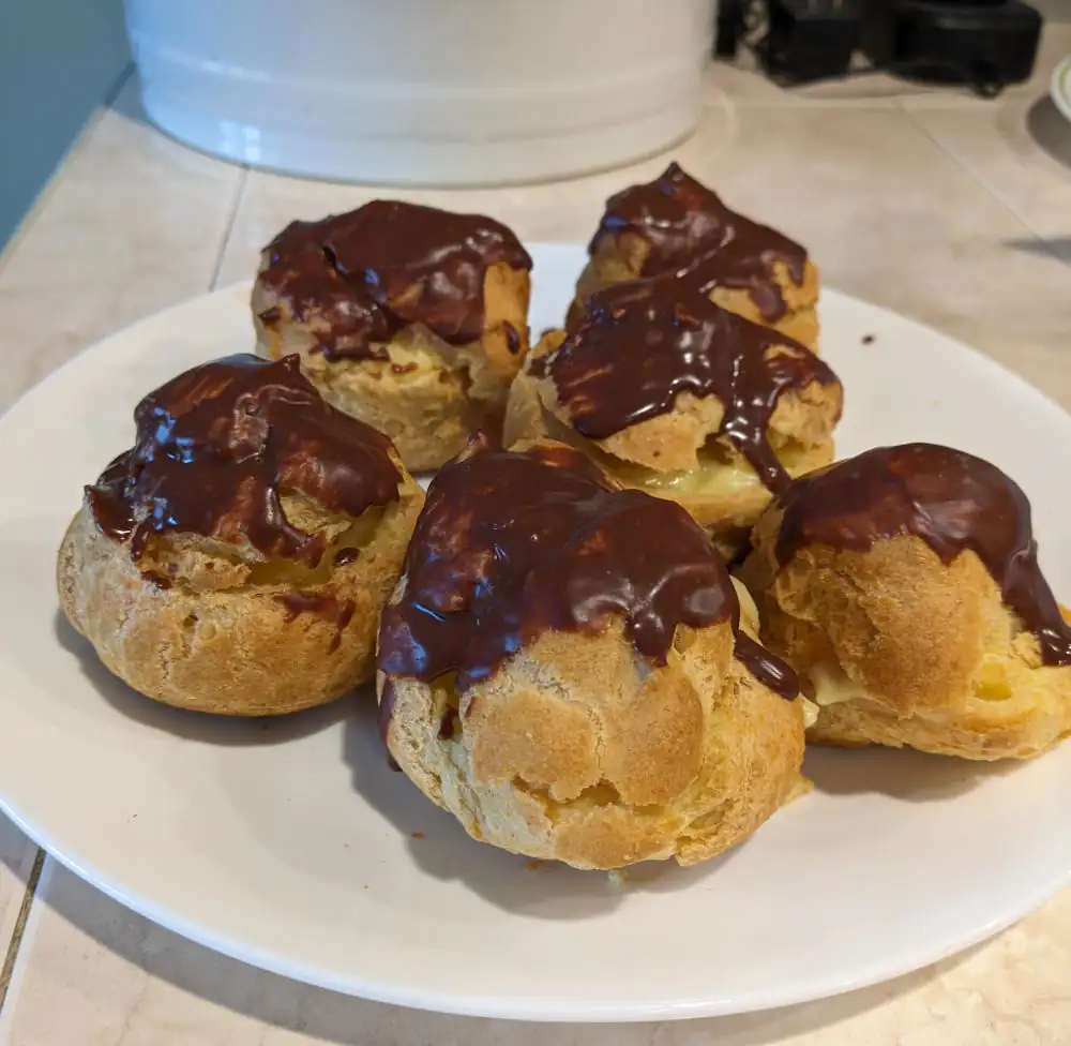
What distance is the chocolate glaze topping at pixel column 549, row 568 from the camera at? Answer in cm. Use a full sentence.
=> The range from the camera to the chocolate glaze topping at pixel column 549, row 568 is 29.3 centimeters.
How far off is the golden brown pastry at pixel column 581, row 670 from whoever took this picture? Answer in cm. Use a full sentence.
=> The picture puts the golden brown pastry at pixel column 581, row 670 at a depth of 29.0 centimeters.
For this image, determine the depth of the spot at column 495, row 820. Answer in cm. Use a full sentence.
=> The distance from the camera to the spot at column 495, row 820 comes out to 29.7 centimeters.
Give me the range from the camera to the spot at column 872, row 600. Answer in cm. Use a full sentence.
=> The distance from the camera to the spot at column 872, row 600 is 31.7 centimeters.
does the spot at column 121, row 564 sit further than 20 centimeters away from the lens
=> yes
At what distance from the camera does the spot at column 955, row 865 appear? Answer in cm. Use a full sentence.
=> The distance from the camera to the spot at column 955, row 865 is 30.7 centimeters.
